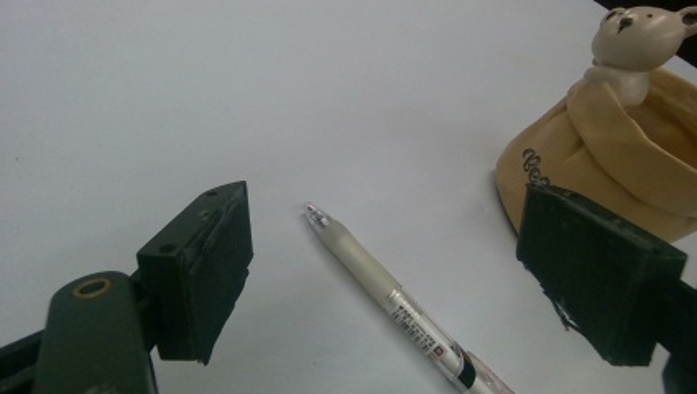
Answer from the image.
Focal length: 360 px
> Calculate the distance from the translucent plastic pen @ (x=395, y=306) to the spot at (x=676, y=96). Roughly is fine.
around 16 cm
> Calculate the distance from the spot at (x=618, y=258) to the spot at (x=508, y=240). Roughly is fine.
around 12 cm
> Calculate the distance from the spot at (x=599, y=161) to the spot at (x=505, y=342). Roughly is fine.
around 8 cm
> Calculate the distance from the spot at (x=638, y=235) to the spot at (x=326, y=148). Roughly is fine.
around 15 cm
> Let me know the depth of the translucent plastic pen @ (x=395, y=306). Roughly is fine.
around 14 cm
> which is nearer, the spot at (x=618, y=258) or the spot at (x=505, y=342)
the spot at (x=618, y=258)
